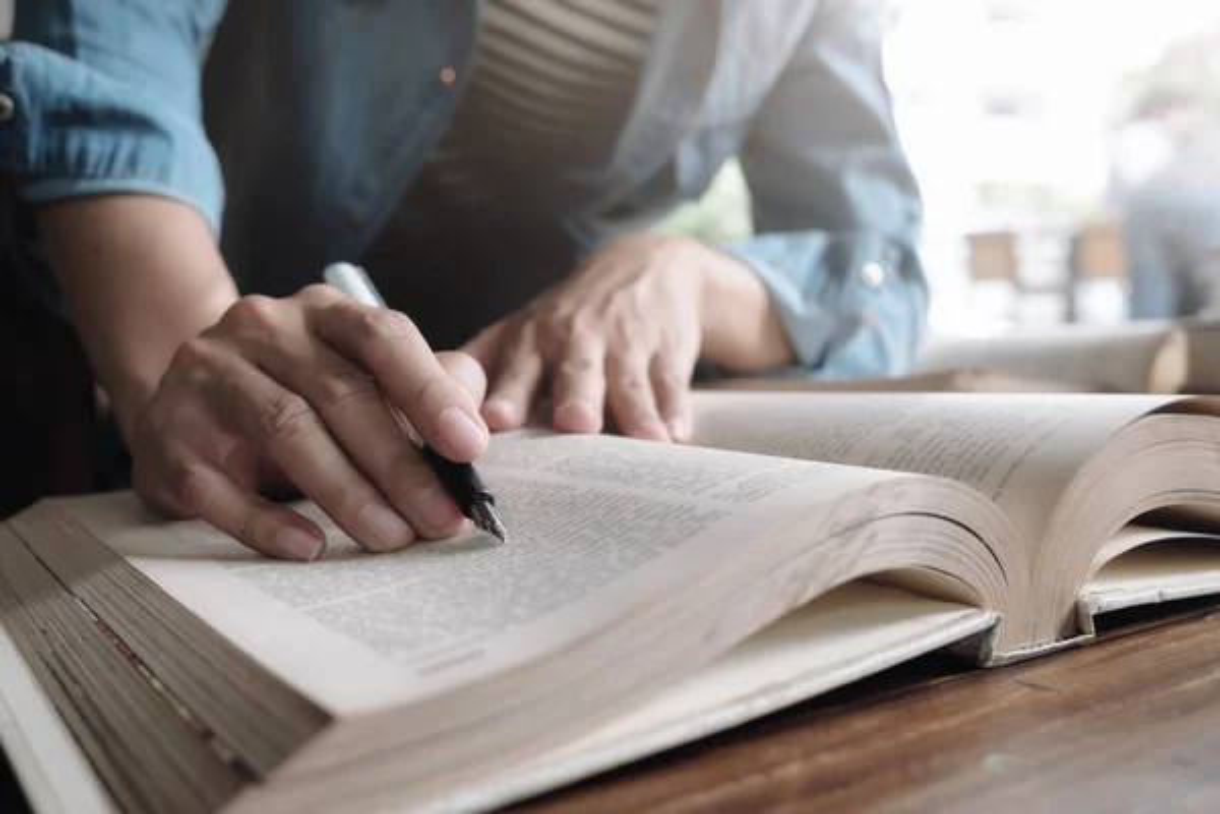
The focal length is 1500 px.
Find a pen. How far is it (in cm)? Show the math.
Position in the image: (440, 464)
Edges: (340, 263), (501, 540)
Span in the image = √((501 − 340)² + (540 − 263)²) = 320 px
Physical span ≈ 9.5 cm
Distance = focal length × physical span / span in the image = 1500 × 9.5 / 320 = 44.5 cm
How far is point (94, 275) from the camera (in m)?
0.607
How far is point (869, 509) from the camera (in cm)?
39.8
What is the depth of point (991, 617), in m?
0.414
